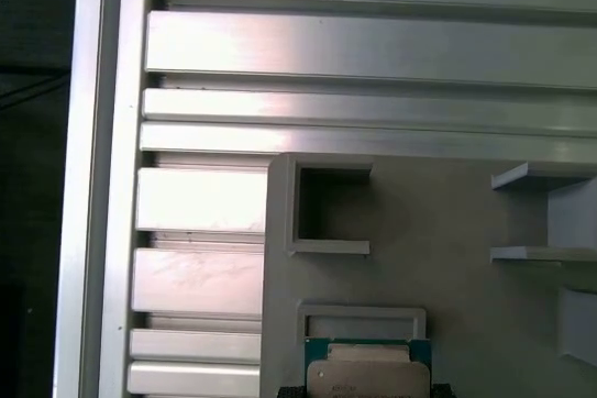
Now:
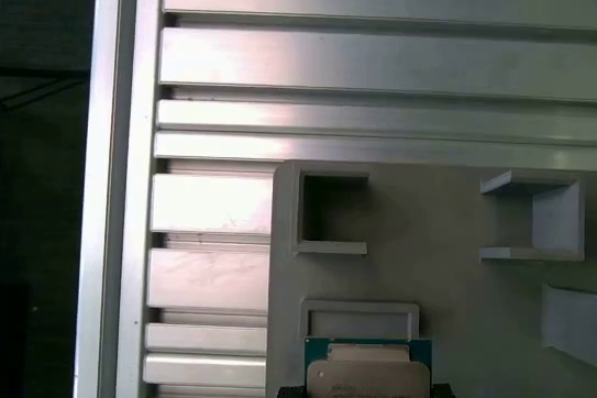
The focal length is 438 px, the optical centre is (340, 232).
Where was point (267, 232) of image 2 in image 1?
[262, 230]
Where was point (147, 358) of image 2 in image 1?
[132, 367]
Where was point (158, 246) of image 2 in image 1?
[145, 246]
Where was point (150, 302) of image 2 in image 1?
[135, 307]
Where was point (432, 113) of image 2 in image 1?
[439, 103]
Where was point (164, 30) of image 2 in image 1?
[151, 13]
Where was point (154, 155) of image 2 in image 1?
[140, 148]
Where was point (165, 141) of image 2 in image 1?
[152, 132]
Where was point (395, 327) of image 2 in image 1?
[400, 332]
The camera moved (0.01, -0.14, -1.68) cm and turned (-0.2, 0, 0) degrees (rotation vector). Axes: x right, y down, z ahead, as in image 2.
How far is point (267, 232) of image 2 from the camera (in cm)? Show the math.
In image 1: (262, 230)
Lens distortion: small
With the camera's turn undone = (262, 230) rotated by (0.2, 0, 0) degrees = (262, 228)
Parallax in x = 262 - 267 = -5 px, too small to triangulate
Depth by eye ≈ 23.1 cm
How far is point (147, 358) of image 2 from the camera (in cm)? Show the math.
In image 1: (132, 367)
Lens distortion: small
With the camera's turn undone = (132, 367) rotated by (0.2, 0, 0) degrees = (132, 365)
Parallax in x = 132 - 147 = -15 px
Pixels from centre = 132 - 340 = -208 px
Depth = (focal length × move right - pixels from centre × move ahead) / parallax = (438 × 0.01 - (-208) × (-1.68)) / (-15) = (4.38 - 349.44) / (-15) = -345.06 / (-15) = 23.0 cm
